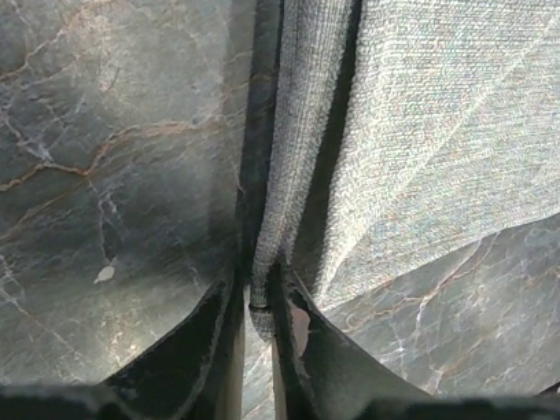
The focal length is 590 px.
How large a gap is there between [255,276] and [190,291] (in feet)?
0.06

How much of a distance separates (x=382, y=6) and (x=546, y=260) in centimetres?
16.6

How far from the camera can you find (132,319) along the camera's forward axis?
0.14 m

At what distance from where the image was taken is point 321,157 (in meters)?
0.14

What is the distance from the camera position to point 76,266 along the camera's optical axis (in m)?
0.12

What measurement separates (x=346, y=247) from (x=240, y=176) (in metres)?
0.04

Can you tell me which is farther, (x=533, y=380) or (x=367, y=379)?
(x=533, y=380)

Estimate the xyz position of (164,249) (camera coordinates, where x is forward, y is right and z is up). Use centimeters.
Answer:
(13.7, -2.7, -0.9)

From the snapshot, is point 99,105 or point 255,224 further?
point 255,224

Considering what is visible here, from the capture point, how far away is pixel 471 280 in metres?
0.23

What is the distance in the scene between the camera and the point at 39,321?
0.13m

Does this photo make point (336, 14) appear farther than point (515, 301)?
No

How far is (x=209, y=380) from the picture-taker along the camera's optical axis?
79 millimetres

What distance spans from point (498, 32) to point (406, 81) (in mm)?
33

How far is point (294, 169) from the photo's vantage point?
0.14m

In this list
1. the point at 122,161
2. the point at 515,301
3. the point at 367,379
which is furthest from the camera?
the point at 515,301

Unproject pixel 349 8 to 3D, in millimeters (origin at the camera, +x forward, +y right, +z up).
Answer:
(126, 15, 43)

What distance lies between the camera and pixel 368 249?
0.17 m

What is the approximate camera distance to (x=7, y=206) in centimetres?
11.1

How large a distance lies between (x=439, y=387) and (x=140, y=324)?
155 mm

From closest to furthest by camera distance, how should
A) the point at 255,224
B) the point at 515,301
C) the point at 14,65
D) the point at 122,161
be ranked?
1. the point at 14,65
2. the point at 122,161
3. the point at 255,224
4. the point at 515,301

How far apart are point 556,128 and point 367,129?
0.09 meters

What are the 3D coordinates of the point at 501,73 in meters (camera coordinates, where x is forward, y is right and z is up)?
(0.169, 0.063, 0.039)
